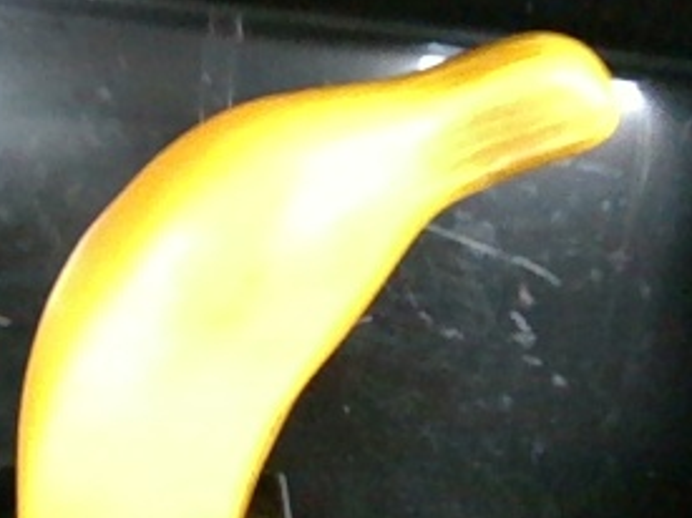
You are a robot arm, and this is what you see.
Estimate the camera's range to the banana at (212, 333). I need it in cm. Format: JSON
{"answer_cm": 12.8}
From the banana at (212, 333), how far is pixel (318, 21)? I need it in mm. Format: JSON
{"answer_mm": 82}
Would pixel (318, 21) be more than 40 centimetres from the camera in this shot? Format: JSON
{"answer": false}
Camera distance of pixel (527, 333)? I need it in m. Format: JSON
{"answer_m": 0.201}
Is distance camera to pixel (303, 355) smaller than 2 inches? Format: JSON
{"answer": false}
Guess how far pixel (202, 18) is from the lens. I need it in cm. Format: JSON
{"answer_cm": 18.5}
